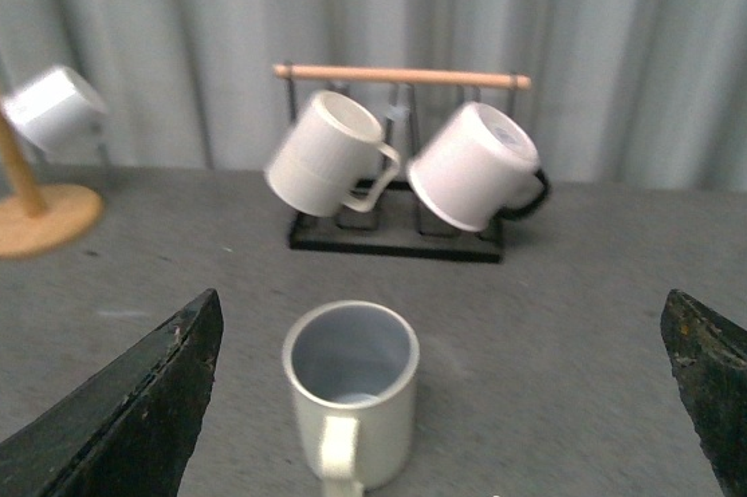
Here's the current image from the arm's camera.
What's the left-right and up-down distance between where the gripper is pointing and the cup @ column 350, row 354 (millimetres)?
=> 36 to the left; 230 down
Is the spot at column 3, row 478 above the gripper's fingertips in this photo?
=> no
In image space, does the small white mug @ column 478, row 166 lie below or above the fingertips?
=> above
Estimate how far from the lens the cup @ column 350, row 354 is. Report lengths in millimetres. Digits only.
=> 385
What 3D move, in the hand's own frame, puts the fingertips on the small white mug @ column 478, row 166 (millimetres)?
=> 68 to the right; 149 down; 331 forward
